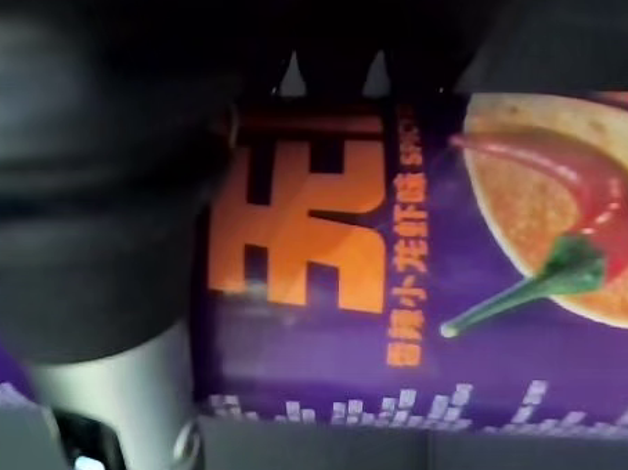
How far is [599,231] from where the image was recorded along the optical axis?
0.080 m

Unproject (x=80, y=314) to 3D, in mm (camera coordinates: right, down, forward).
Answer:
(-32, 11, 54)

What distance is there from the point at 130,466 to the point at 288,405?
3.1 cm

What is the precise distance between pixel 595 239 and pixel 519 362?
0.98 inches

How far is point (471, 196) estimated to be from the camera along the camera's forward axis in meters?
0.080

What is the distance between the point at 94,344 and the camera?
5.8cm

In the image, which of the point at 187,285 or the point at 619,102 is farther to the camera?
the point at 619,102

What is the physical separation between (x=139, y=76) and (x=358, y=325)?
0.053 meters

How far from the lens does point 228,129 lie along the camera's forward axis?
0.076 m

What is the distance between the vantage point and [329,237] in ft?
0.252

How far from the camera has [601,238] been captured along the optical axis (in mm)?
80

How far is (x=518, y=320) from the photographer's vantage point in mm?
78

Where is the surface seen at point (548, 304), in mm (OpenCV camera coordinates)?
(40, 12, 79)

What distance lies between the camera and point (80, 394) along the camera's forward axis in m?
0.062

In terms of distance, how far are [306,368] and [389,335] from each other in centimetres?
1.6

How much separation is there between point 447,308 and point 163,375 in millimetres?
50

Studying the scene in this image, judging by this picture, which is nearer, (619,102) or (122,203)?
(122,203)

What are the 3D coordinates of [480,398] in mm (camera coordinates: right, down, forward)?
(30, 30, 80)

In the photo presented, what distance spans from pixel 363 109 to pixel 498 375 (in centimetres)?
5.6

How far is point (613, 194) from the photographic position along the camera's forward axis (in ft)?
0.267
